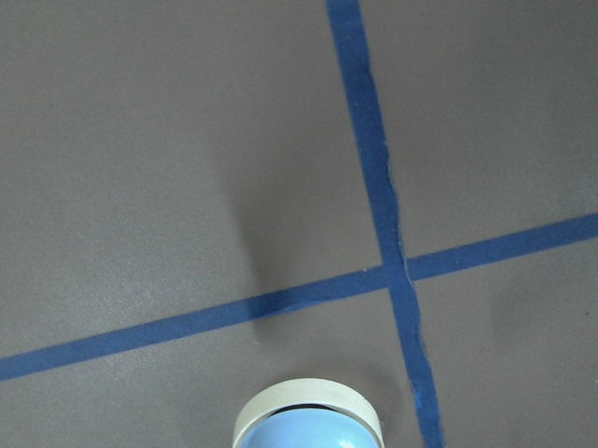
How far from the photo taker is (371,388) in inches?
7.53

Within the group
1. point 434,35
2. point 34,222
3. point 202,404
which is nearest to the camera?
point 434,35

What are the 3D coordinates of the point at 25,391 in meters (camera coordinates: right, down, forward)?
(-0.120, 0.072, 0.189)

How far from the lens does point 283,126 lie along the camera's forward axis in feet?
0.51

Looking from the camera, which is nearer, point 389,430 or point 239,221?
point 239,221

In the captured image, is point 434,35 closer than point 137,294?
Yes

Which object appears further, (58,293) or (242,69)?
(58,293)

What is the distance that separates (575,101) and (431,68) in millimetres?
54

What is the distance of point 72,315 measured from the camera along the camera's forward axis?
0.18m

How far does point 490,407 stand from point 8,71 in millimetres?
231

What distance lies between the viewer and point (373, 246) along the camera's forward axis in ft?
0.56

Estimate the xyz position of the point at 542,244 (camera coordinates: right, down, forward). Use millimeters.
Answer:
(95, 7, 170)

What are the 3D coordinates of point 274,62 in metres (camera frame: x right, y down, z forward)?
(-0.008, -0.055, 0.144)

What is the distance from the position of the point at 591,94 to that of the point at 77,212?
191 mm

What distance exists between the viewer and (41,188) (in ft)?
0.52

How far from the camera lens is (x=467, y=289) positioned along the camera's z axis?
0.18 m

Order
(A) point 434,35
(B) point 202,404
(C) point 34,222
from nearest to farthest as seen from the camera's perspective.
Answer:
(A) point 434,35 → (C) point 34,222 → (B) point 202,404

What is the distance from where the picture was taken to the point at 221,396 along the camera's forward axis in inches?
7.55

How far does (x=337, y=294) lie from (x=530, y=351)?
0.09m

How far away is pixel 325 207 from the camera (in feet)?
0.55

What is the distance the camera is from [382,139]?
6.20 inches

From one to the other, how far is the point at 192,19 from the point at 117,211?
74 millimetres

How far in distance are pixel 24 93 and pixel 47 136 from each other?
0.01 m
